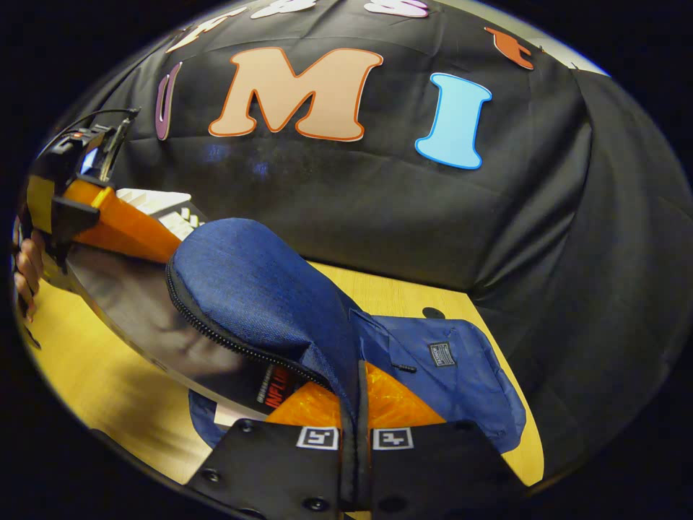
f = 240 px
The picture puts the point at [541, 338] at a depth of 54.5 centimeters.
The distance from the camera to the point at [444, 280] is 57.7 centimeters.
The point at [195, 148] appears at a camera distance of 47.0 centimeters.
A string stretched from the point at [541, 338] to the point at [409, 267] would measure 58.7 centimeters.
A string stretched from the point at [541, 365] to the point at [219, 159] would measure 124.5 centimeters.
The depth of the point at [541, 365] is 51.1 centimeters.
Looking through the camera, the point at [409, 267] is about 57.1 centimeters away.
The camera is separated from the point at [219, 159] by 49.0 centimeters.
